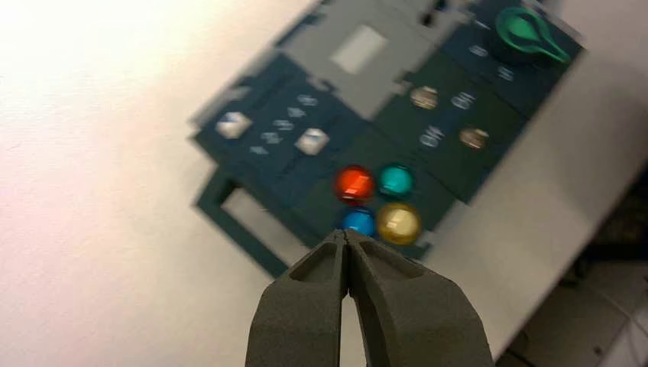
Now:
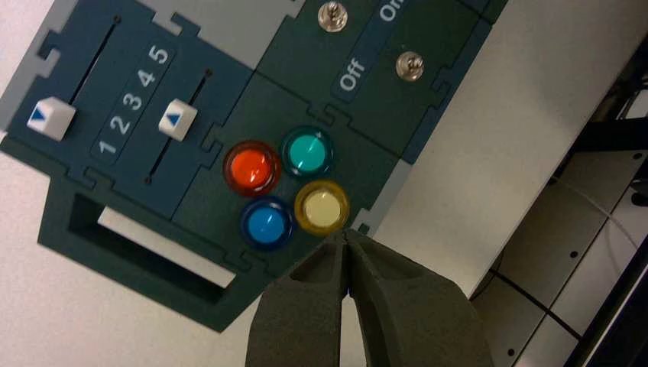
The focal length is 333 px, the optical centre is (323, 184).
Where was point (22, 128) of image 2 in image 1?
[211, 128]
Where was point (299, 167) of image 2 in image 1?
[388, 190]
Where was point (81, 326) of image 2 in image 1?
[163, 301]
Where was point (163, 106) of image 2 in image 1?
[300, 132]
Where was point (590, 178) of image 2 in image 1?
[610, 282]
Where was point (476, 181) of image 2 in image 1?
[508, 247]
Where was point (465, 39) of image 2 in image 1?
[511, 128]
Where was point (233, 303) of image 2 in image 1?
hidden
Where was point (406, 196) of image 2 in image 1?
[449, 247]
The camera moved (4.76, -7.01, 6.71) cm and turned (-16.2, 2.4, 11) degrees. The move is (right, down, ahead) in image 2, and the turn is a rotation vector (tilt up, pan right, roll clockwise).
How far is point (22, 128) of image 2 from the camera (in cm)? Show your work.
Match in image 1: (211, 128)
Lens distortion: small
With the camera's turn undone = (211, 128) rotated by (16.2, -2.4, -11) degrees = (166, 50)
Shift in x = 166 - 22 = 144 px
Pixels from centre = 166 - 323 = -157 px
Depth = (focal length * move right - pixels from centre * move ahead) / shift = (333 * 4.76 - (-157) * 6.71) / 144 = (1585.08 - (-1053.47)) / 144 = 2638.55 / 144 = 18.3 cm
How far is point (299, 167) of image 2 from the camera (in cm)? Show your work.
Match in image 1: (388, 190)
Lens distortion: small
With the camera's turn undone = (388, 190) rotated by (16.2, -2.4, -11) degrees = (367, 83)
Shift in y = 83 - 167 = -84 px
Pixels from centre = 83 - 184 = -101 px
Depth = (focal length * move down - pixels from centre * move ahead) / shift = (333 * (-7.01) - (-101) * 6.71) / (-84) = (-2334.33 - (-677.71)) / (-84) = -1656.62 / (-84) = 19.7 cm
